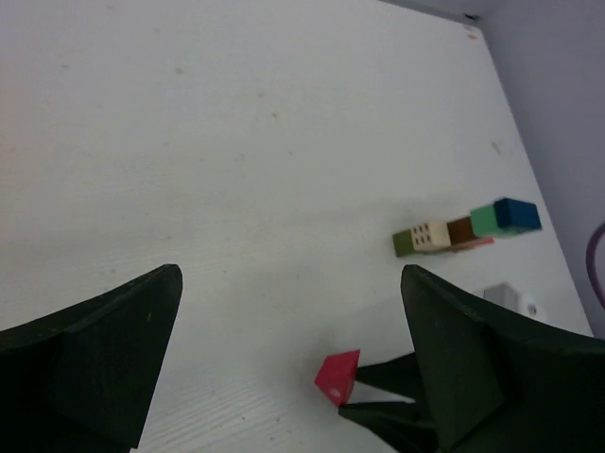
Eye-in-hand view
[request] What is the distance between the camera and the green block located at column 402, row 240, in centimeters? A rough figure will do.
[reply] I'd estimate 45 centimeters.
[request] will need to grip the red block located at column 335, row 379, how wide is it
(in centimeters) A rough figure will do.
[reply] It's about 3 centimeters across.
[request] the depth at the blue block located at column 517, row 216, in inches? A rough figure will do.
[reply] Looks like 15 inches.
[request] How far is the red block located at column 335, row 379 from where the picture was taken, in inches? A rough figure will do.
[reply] Roughly 13 inches from the viewpoint.
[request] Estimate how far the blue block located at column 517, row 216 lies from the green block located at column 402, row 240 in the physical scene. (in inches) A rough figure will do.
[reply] Somewhere around 5 inches.
